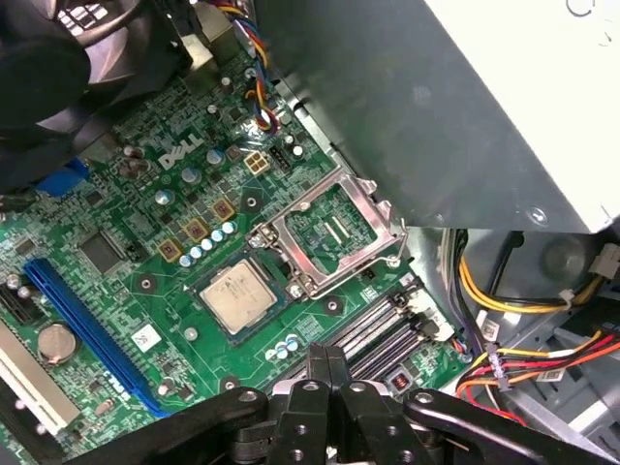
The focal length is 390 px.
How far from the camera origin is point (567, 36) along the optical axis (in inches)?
3.08

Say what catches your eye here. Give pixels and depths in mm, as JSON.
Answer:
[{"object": "green motherboard", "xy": [126, 219], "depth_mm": 214}]

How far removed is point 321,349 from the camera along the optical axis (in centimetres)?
15.8

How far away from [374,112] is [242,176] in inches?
3.87

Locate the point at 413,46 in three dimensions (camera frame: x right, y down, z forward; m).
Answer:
(0.025, -0.046, 0.091)

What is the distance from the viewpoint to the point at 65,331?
0.209 metres

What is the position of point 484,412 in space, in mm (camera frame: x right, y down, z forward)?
(46, 45, 100)

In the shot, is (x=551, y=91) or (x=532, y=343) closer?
(x=551, y=91)

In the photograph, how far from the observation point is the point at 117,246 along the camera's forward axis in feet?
0.701

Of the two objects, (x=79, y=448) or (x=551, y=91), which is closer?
(x=551, y=91)

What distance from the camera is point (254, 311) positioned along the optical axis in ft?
0.708

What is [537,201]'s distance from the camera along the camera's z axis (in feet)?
0.297

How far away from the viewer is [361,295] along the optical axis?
22.4 cm

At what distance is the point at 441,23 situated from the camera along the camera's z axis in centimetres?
7.8

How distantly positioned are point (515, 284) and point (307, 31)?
7.63 inches

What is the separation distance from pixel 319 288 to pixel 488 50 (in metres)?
0.156

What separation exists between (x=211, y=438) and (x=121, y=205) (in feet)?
0.527

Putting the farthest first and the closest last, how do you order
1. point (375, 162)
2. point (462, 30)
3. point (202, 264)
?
1. point (202, 264)
2. point (375, 162)
3. point (462, 30)
